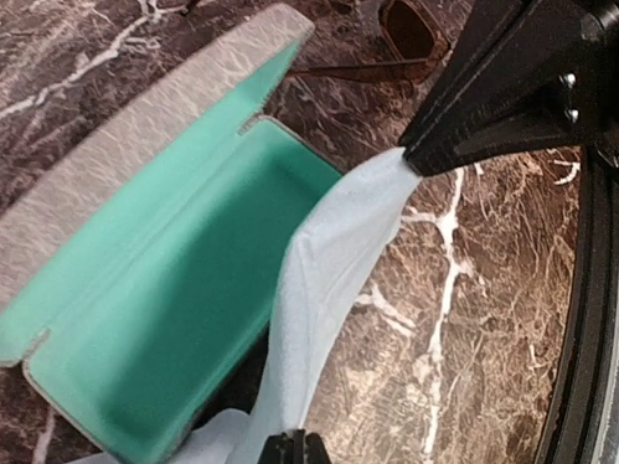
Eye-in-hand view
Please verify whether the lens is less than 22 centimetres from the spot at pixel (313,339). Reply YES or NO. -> YES
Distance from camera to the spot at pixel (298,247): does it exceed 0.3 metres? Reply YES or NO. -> NO
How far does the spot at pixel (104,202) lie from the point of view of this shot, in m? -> 0.096 metres
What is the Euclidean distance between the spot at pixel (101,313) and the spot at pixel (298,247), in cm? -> 9.3 centimetres
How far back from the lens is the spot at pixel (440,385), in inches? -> 7.8 inches
